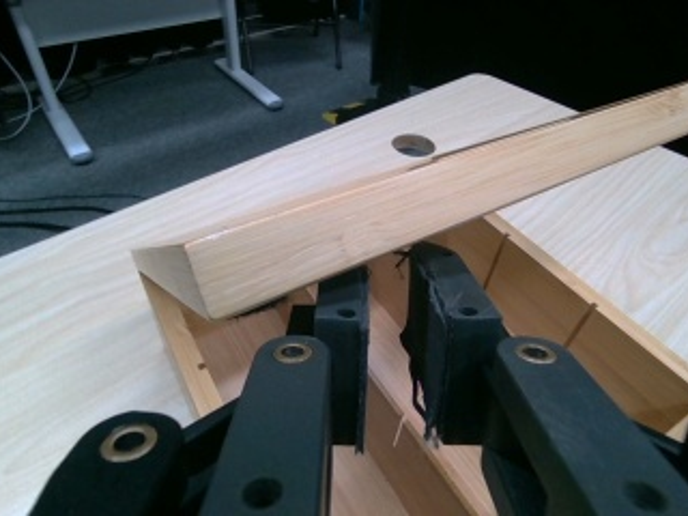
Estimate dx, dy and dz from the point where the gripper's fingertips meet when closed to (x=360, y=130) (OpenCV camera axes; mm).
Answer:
(9, -160, 442)

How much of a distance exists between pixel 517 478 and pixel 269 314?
0.272 metres

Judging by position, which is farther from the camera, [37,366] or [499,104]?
[499,104]

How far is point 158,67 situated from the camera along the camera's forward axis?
85.20 inches

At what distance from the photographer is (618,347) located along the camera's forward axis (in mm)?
263

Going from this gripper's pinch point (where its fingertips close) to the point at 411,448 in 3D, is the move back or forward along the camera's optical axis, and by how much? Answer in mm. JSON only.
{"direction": "forward", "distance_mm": 112}

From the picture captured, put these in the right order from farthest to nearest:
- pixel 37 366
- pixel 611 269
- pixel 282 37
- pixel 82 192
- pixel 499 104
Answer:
pixel 282 37 > pixel 82 192 > pixel 499 104 > pixel 611 269 > pixel 37 366

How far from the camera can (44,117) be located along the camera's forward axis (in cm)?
176.8

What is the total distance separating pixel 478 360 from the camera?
0.076 metres

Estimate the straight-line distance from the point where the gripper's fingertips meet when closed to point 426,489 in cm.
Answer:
15.5

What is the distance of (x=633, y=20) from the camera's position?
98.8cm

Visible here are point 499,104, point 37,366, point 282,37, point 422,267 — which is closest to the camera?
point 422,267

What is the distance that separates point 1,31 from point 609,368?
2.240m

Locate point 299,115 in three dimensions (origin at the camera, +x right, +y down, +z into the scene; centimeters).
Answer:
(-18.0, -58.4, 190.6)

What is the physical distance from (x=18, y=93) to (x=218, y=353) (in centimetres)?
212.2

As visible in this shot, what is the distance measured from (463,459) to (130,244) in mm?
305

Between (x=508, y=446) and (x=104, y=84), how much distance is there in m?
2.321

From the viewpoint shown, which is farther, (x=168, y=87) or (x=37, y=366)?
(x=168, y=87)

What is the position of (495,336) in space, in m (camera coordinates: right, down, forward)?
(0.024, 0.013, 0.075)

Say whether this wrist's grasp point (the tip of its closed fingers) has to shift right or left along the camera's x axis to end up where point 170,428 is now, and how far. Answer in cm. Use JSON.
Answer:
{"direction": "left", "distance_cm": 3.2}

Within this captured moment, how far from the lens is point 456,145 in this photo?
1.786 ft

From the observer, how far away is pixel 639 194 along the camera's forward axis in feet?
1.614

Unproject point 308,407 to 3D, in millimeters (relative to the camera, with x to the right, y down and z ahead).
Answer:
(-4, 19, 59)

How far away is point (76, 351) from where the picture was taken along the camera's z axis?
1.027 feet

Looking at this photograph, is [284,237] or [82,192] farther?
[82,192]

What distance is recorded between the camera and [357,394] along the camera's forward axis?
3.18 inches

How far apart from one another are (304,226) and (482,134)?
1.764 ft
